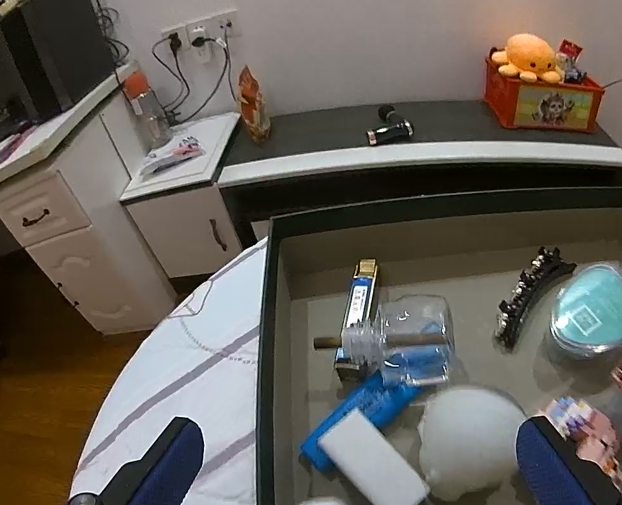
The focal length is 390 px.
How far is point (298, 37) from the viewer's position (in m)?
1.049

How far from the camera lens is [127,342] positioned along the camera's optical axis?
47.56 inches

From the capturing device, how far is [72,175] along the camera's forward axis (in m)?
0.823

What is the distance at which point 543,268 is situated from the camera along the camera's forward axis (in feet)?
0.766

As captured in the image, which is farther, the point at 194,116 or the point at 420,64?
the point at 194,116

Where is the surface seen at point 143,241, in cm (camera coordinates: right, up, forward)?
(-51.9, 4.7, 113.4)

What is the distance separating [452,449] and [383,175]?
0.888 metres

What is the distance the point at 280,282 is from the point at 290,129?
3.198 ft

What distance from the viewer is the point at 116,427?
0.225 meters

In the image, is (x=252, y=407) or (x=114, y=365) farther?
(x=114, y=365)

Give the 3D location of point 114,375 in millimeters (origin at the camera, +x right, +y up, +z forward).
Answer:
(-652, -374, 1117)

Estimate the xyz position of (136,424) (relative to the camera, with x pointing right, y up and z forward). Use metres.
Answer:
(-0.120, -0.109, 0.223)

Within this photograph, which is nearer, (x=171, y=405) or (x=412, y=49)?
(x=171, y=405)

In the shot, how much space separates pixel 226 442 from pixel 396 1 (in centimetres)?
116.2

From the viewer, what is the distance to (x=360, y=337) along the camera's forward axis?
19.5cm

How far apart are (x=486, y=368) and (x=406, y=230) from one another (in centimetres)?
10.3

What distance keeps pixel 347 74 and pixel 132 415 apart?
1.138 meters

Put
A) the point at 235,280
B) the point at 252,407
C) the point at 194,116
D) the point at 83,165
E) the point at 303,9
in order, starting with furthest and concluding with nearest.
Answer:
1. the point at 194,116
2. the point at 303,9
3. the point at 83,165
4. the point at 235,280
5. the point at 252,407

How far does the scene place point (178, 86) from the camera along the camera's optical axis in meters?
1.153

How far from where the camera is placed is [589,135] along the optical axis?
931 mm

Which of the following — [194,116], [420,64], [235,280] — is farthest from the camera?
[194,116]

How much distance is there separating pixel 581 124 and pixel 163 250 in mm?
1344

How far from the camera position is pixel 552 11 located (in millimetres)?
876
